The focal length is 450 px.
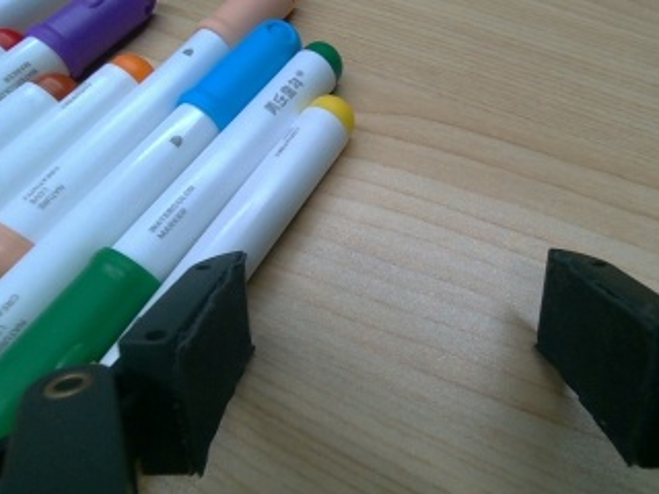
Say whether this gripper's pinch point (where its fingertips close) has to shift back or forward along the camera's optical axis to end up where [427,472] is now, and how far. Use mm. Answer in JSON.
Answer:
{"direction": "back", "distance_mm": 21}

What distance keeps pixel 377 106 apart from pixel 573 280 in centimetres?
9.0

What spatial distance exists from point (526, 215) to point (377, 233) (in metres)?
0.041

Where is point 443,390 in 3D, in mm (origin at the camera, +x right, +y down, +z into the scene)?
(26, 32, 98)

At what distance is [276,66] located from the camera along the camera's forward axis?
0.448 feet

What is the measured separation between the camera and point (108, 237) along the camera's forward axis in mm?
110

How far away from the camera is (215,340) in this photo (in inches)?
2.90

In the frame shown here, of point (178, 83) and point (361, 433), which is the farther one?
point (178, 83)

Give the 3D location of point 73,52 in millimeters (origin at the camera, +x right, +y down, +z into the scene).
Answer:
(-82, -62, 148)

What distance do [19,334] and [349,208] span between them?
0.267 feet

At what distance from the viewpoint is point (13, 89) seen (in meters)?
0.135

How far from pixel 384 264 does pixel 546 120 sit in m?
0.073

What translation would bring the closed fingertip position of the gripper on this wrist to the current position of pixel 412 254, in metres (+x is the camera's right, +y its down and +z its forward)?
(0.006, -0.005, 0.004)

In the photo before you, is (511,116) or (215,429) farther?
(511,116)

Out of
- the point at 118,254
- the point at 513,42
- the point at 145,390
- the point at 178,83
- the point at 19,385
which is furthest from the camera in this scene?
the point at 513,42

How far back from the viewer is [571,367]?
7.6 cm

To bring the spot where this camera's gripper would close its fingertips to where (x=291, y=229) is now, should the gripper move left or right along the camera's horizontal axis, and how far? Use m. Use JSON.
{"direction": "left", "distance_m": 0.026}

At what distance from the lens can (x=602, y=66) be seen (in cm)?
14.7

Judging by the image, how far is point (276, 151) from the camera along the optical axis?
11.9 cm

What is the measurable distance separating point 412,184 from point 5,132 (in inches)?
4.39

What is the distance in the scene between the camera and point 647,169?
125 millimetres

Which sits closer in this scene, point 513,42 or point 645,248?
point 645,248

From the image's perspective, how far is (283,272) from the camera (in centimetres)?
11.5

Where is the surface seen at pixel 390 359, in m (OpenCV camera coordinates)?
(0.014, 0.026, 0.103)

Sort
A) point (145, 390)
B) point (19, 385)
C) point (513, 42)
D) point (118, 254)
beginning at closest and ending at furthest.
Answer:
point (145, 390) < point (19, 385) < point (118, 254) < point (513, 42)

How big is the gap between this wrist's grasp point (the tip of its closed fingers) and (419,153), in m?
0.042

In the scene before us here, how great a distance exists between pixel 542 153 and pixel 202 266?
0.103 m
